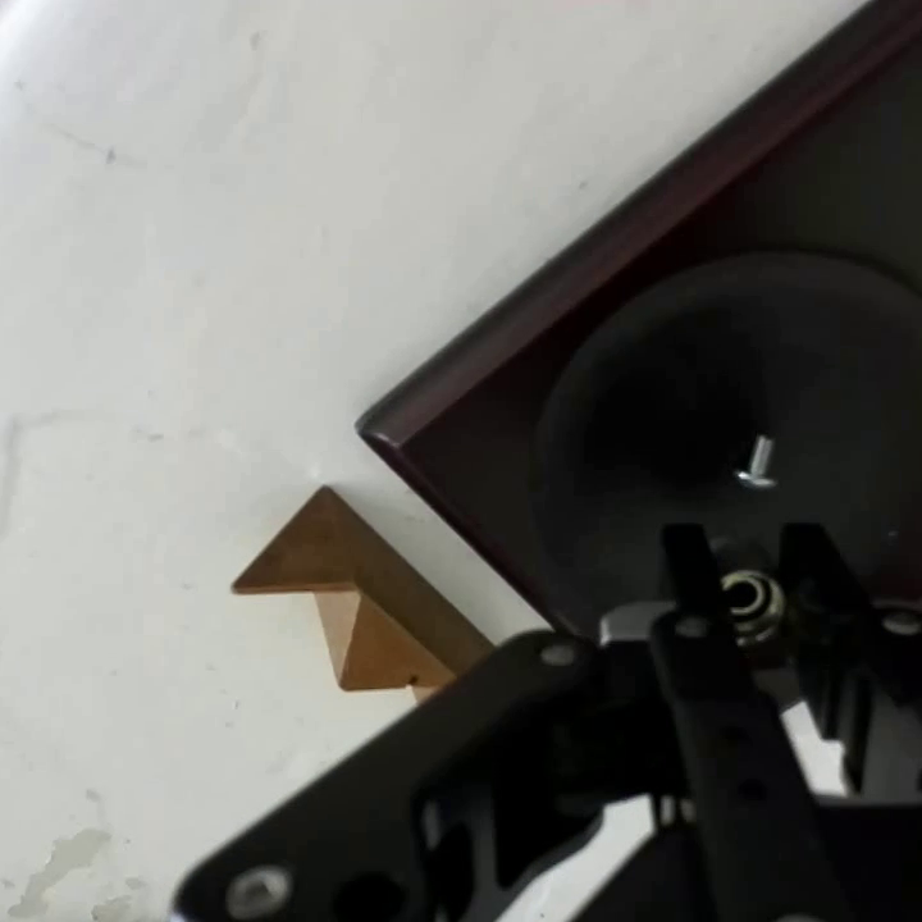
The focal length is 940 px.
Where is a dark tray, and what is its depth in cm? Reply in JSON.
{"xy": [884, 164], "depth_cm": 15.9}
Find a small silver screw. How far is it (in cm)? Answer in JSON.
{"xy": [753, 475], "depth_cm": 18.7}
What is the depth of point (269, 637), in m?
0.215
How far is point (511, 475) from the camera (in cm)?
18.5
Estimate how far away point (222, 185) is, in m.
0.168
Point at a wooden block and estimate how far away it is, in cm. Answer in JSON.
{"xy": [400, 635], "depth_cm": 18.9}
